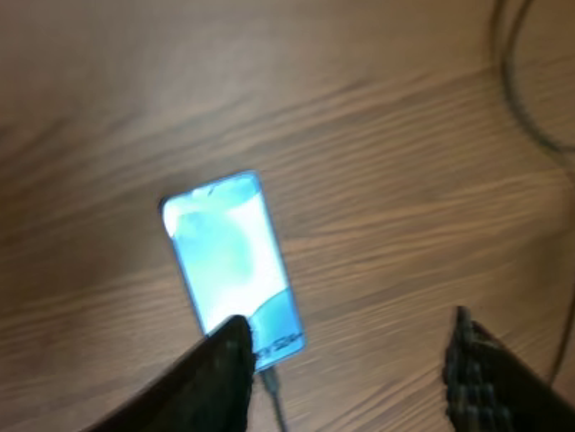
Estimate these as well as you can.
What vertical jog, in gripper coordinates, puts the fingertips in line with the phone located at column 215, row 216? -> Down 11.4 cm
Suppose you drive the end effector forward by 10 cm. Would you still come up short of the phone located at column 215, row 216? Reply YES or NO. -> YES
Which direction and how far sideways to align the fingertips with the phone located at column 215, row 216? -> Left 11.0 cm
